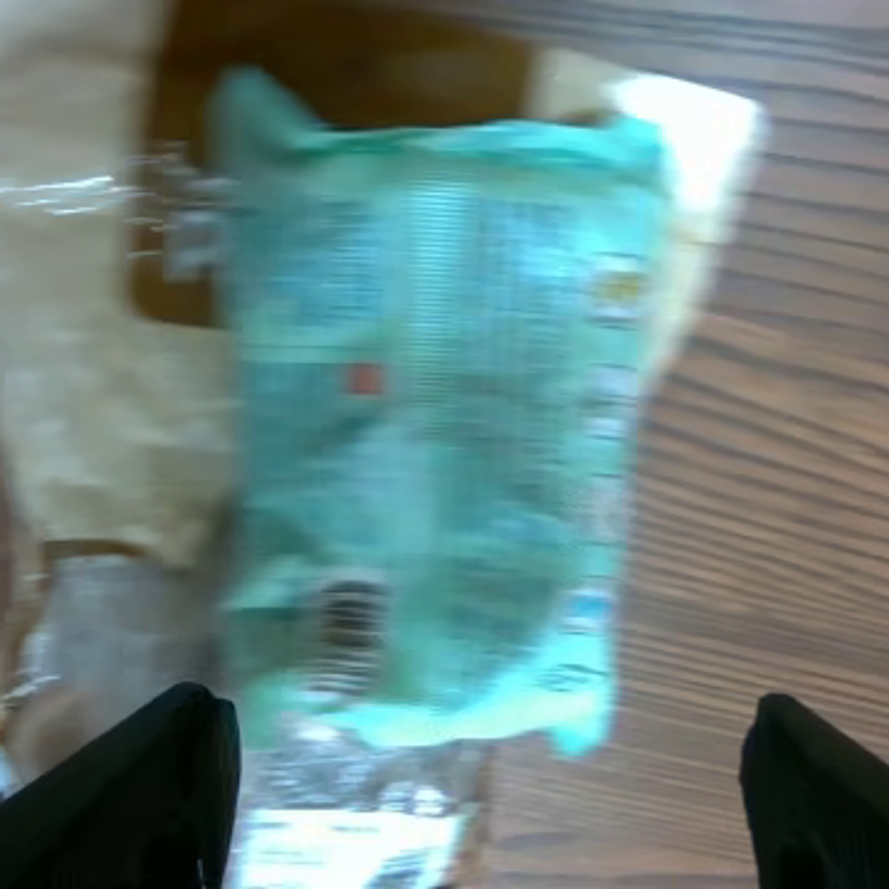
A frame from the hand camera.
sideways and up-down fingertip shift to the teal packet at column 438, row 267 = Left by 1 centimeter / up by 4 centimeters.
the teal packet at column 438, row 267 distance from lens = 13 centimeters.
